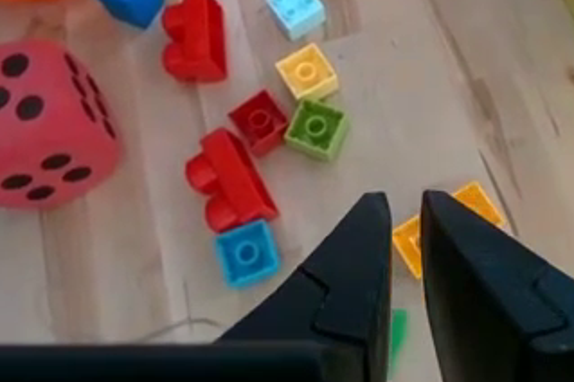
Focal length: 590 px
Prompt: If the photo is trimmed a little at a time from the top, which of the green block at (317, 128) or the red block at (193, 54) gets cut off first?
Response: The red block.

Prompt: Copying the photo's arrangement of the green block at (317, 128) and the red block at (193, 54) onto a shelf, which side would the green block at (317, 128) occupy, left or right?
Response: Right.

Prompt: Which side of the green block at (317, 128), right or left in the camera view, faces away from the red block at (193, 54)?
Response: Right.

Prompt: Rejecting the object shown higher in the frame, which of the green block at (317, 128) or the red block at (193, 54) would be chosen?
Response: The green block.

